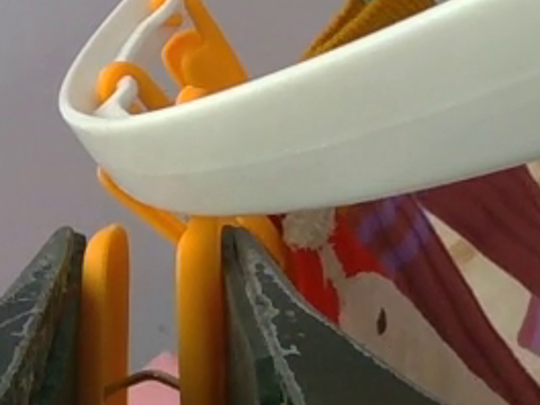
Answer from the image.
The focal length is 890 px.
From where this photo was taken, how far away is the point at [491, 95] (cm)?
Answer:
12.1
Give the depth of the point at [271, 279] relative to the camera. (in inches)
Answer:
4.7
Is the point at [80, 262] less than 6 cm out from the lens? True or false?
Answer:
False.
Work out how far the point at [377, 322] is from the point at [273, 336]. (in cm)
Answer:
14.3
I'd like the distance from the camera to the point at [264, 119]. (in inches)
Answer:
5.5
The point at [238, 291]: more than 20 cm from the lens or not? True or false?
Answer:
False.
